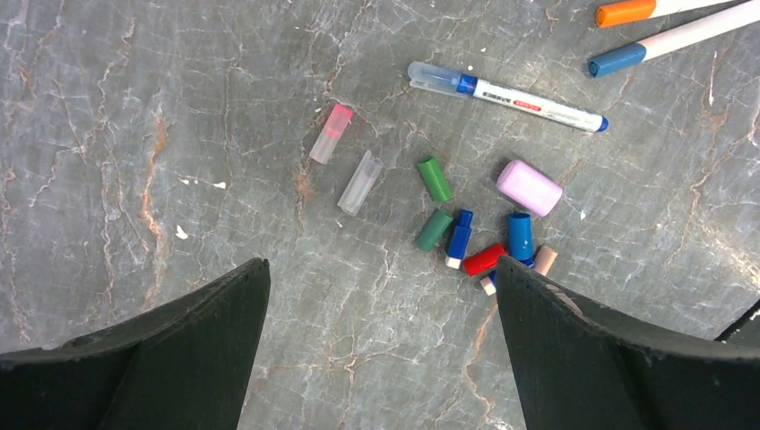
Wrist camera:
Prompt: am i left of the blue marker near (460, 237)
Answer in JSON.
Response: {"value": true}

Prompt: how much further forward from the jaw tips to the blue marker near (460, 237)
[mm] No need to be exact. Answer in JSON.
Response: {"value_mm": 77}

